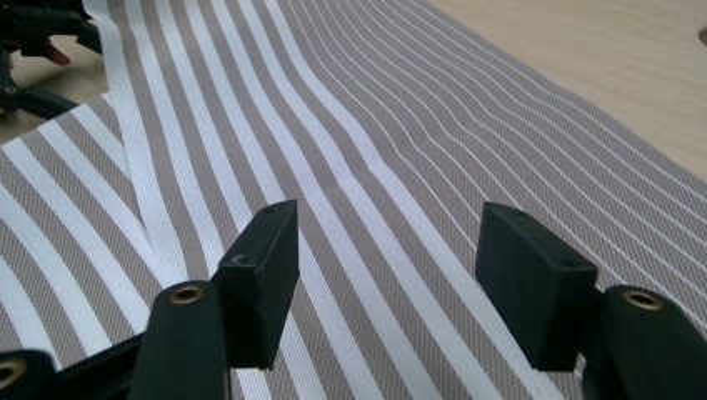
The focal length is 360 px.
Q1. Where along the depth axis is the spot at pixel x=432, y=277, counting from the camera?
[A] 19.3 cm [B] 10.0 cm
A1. A

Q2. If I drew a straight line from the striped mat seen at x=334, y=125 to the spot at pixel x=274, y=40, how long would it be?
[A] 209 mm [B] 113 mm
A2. B

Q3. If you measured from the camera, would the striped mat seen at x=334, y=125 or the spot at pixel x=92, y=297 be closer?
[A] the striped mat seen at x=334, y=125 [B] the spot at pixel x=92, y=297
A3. B

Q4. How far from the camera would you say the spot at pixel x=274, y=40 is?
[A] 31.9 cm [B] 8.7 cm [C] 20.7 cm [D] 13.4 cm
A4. A

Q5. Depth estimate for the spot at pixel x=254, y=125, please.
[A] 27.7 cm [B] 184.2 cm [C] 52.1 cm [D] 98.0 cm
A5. A

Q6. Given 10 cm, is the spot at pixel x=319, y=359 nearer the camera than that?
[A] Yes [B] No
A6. B

